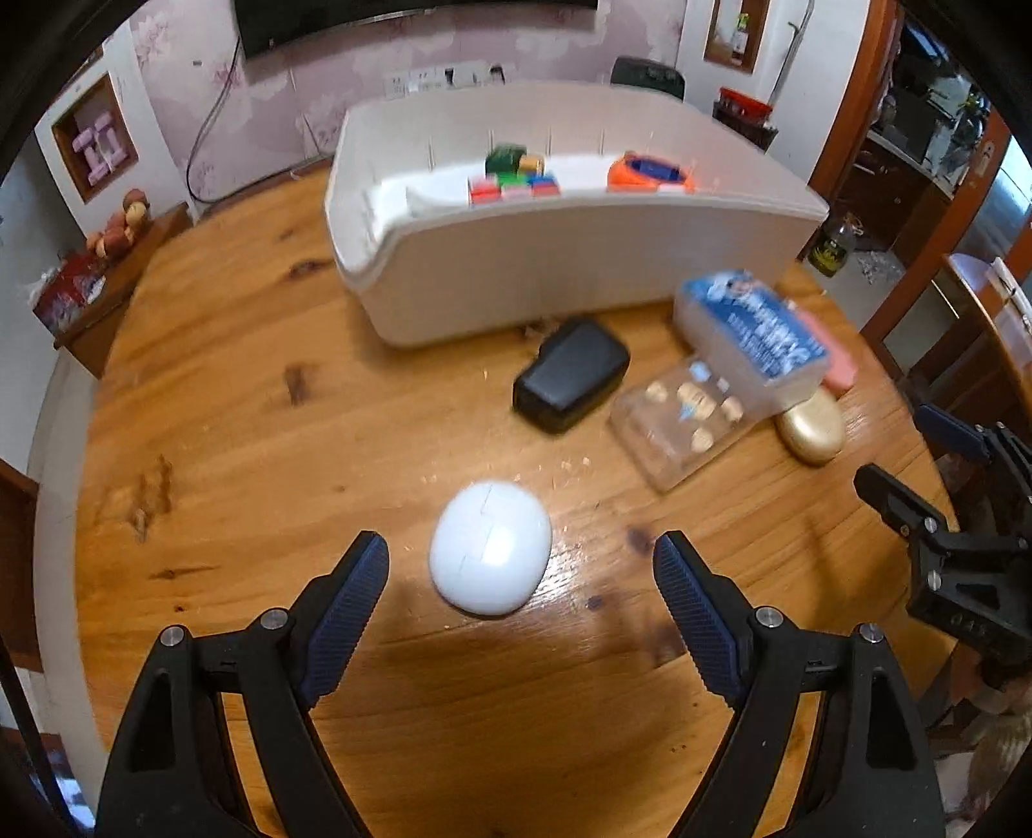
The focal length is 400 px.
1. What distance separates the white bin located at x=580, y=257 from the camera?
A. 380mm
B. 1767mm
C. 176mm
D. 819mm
C
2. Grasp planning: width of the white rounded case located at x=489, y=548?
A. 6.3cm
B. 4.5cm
B
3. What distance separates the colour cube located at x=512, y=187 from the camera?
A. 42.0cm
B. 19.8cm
B
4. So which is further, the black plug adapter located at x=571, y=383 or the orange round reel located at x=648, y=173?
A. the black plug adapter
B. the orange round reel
B
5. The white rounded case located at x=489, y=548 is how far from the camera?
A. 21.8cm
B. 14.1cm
B
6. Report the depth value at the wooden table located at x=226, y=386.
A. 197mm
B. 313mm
A
